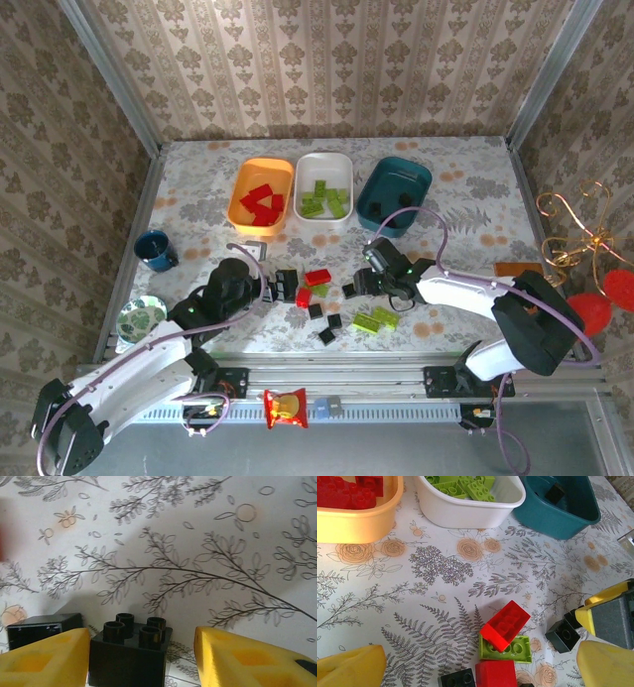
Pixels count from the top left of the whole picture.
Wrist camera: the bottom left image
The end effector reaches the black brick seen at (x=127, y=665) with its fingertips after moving 0.6 cm to the left, 0.3 cm down and 1.1 cm back.
